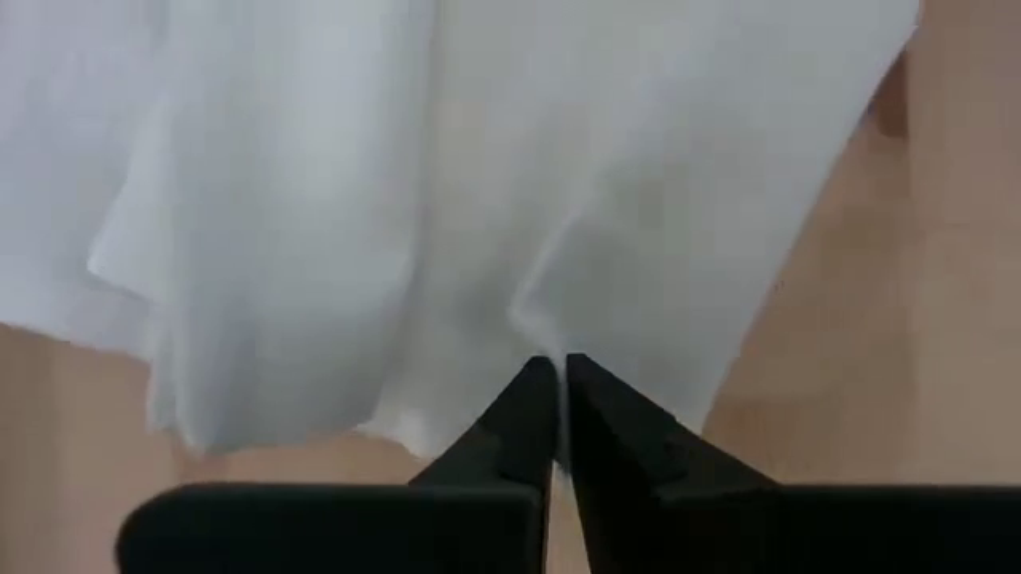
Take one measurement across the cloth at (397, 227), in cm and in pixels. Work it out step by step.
Real size ~ 17.0 cm
Endpoints: (83, 227), (798, 227)
Size in pixels = 798 - 83 = 715 px
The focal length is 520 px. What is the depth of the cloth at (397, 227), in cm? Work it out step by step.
Distance = focal length * real size / size in pixels = 520 * 17.0 / 715 = 12.4 cm
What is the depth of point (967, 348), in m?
0.114
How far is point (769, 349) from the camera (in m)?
0.117
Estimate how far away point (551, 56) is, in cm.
11.7
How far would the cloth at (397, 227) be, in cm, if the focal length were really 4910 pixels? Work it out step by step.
Distance = focal length * real size / size in pixels = 4910 * 17.0 / 715 = 116.7 cm
